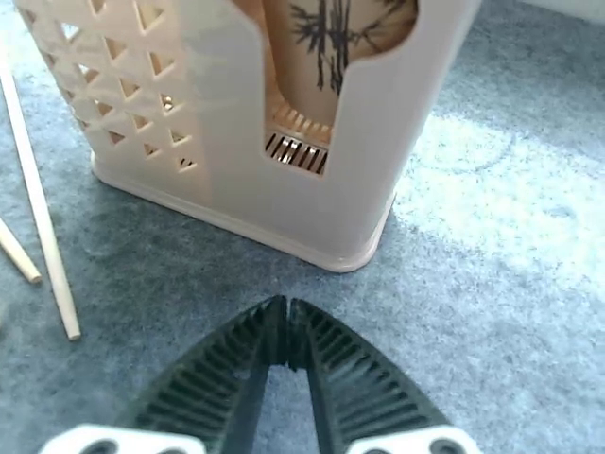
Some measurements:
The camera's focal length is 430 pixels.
Judging by depth only, is point (339, 357) nearer to the viewer than point (425, 348)?
(a) Yes
(b) No
a
Compute the depth of point (408, 31) in camera coordinates.
(a) 9.9 centimeters
(b) 21.1 centimeters
(c) 45.3 centimeters
(d) 4.6 centimeters
a
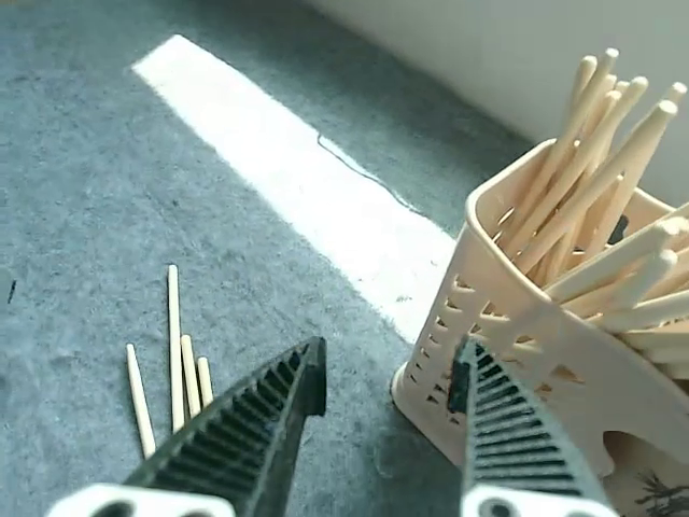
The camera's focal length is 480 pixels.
Judging by depth only, is point (580, 44) nearer to the viewer than point (39, 253)?
(a) No
(b) Yes
a
Compute the depth of point (32, 149) in camera coordinates.
(a) 106.4 centimeters
(b) 52.4 centimeters
(c) 74.7 centimeters
(d) 36.8 centimeters
d
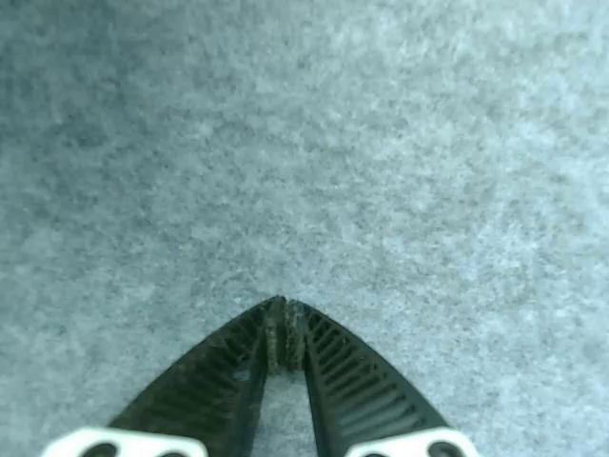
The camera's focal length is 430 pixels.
Judging by depth only, is point (459, 119) nearer to the viewer than point (229, 416)?
(a) No
(b) Yes
a
Compute the depth of point (141, 29) in camera coordinates.
(a) 11.2 centimeters
(b) 7.9 centimeters
(c) 5.6 centimeters
a
